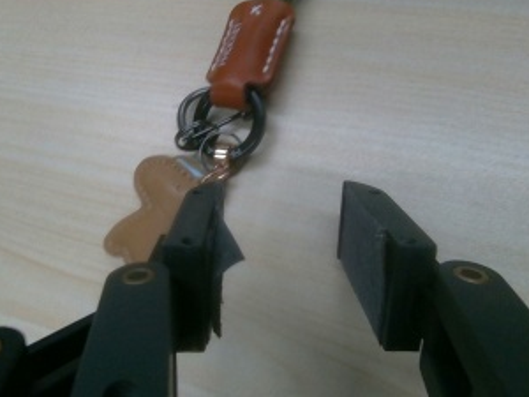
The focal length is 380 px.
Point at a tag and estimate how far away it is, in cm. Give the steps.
Pixel: (166, 175)
Opposite edges: (117, 254), (179, 157)
Apparent span = √((179 - 117)² + (254 - 157)²) = 115 px
Physical span ≈ 4.0 cm
Depth = focal length × physical span / apparent span = 380 × 4.0 / 115 = 13.2 cm
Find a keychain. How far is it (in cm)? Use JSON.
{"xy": [224, 104], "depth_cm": 13.2}
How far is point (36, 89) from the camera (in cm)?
15.5
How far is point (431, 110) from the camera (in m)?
0.123
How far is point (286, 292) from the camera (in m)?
0.124
